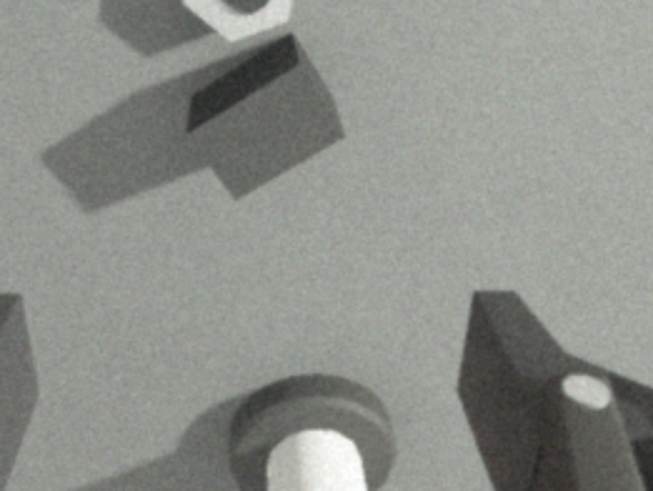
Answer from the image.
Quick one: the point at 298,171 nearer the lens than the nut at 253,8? nope
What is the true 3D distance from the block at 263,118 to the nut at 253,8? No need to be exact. 0.04 m
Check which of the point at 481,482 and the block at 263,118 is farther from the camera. the point at 481,482
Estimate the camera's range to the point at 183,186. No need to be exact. 0.33 m
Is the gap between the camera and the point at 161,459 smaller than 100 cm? yep
